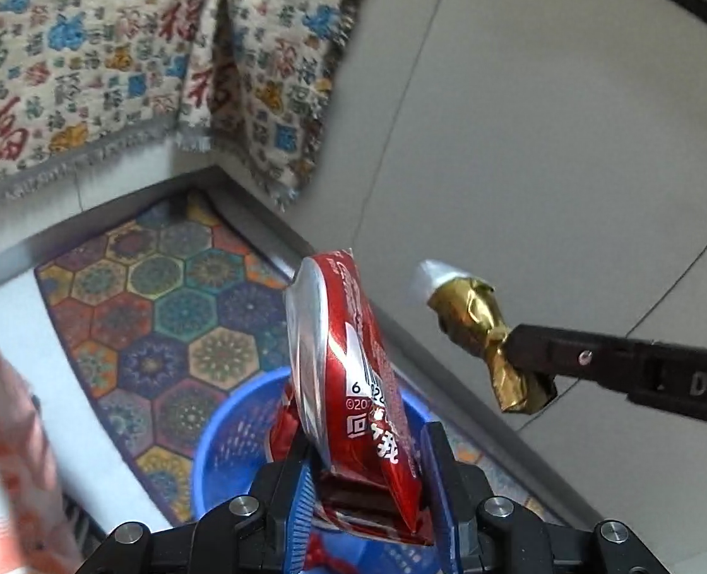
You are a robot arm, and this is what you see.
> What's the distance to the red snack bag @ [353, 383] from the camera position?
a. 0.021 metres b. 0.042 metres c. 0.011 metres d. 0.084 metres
d
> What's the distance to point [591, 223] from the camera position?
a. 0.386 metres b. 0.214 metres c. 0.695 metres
a
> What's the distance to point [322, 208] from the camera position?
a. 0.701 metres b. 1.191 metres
a
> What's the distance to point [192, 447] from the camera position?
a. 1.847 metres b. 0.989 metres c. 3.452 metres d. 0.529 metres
d
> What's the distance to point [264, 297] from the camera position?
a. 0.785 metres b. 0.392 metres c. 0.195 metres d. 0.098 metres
a
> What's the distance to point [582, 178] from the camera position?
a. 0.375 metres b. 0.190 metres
a
